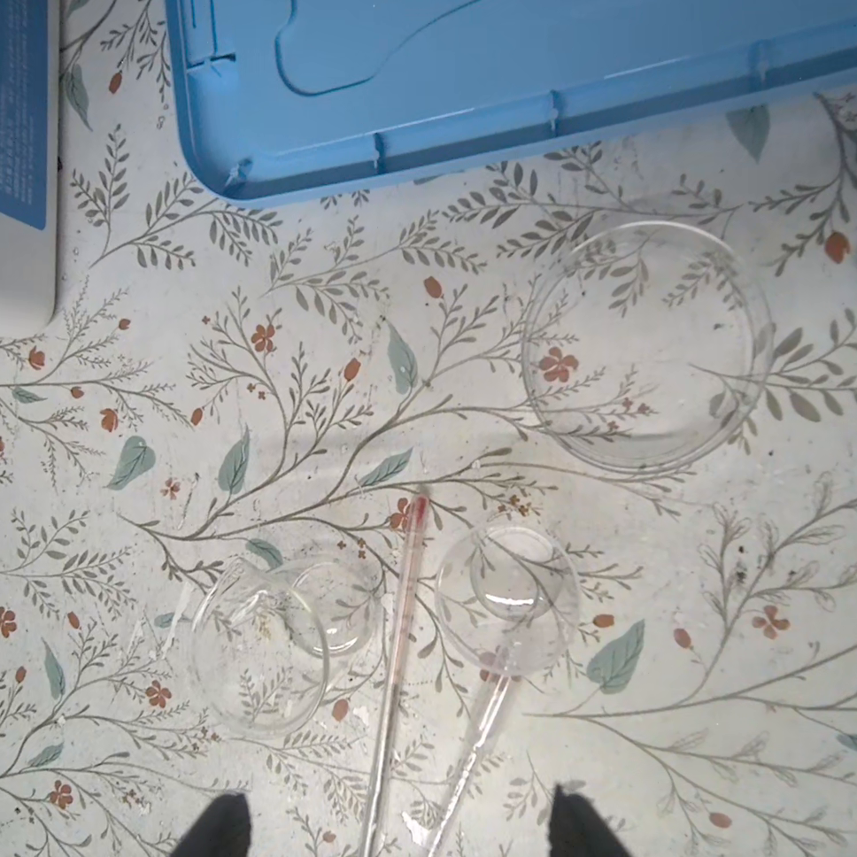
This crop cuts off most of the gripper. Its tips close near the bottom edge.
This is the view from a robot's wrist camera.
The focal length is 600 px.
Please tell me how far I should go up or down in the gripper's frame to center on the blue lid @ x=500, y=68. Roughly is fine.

5 in up

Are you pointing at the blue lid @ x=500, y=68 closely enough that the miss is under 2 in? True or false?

False

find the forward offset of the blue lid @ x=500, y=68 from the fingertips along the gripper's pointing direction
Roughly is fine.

9 in

